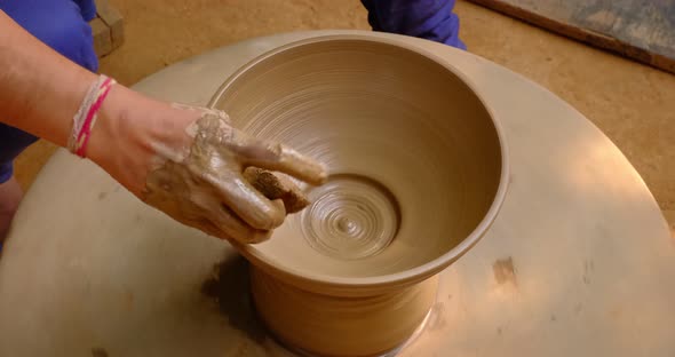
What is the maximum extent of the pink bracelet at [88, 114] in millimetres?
63
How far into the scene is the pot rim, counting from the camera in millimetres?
686
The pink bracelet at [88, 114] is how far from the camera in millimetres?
745
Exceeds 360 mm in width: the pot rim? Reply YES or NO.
NO
